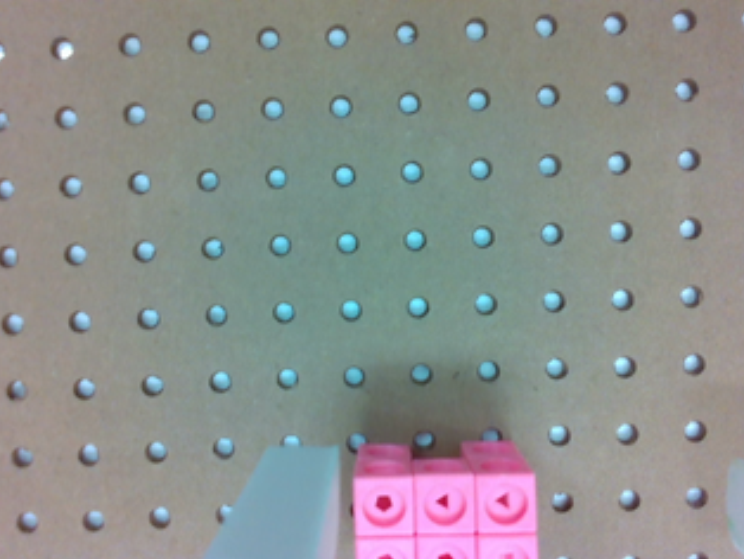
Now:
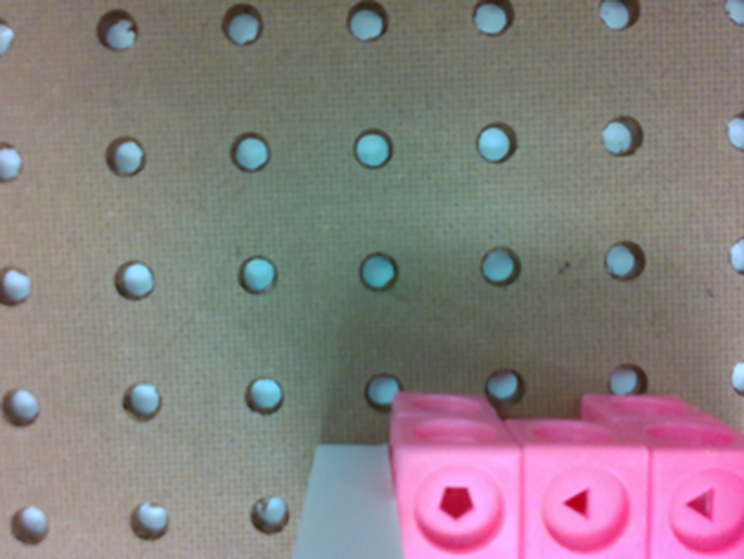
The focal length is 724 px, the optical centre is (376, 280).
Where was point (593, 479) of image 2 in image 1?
[449, 489]
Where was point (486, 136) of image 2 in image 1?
[413, 302]
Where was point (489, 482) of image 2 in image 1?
[398, 492]
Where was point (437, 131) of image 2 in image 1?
[385, 301]
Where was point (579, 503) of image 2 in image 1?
[444, 501]
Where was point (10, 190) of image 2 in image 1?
[153, 333]
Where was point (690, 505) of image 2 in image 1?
[497, 501]
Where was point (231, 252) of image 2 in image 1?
[272, 366]
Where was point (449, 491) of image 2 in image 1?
[380, 497]
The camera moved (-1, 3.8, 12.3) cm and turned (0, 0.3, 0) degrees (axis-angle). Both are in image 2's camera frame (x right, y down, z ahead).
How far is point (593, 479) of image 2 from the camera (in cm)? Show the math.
Match in image 1: (449, 489)
Lens distortion: small
With the camera's turn undone = (449, 489) rotated by (0, -0.3, 0) degrees = (445, 489)
Disparity in x = 445 - 593 = -148 px
Pixels from centre = 445 - 376 = 69 px
Depth = (focal length × move right - pixels from centre × move ahead) / disparity = (724 × (-1) - 69 × 12.3) / (-148) = (-724 - 848.7) / (-148) = -1572.7 / (-148) = 10.6 cm
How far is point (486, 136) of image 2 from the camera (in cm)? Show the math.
Match in image 1: (413, 302)
Lens distortion: small
With the camera's turn undone = (413, 302) rotated by (0, -0.3, 0) degrees = (409, 302)
Disparity in y = 302 - 136 = 166 px
Pixels from centre = 302 - 280 = 22 px
Depth = (focal length × move down - pixels from centre × move ahead) / disparity = (724 × 3.8 - 22 × 12.3) / 166 = (2751.2 - 270.6) / 166 = 2480.6 / 166 = 14.9 cm
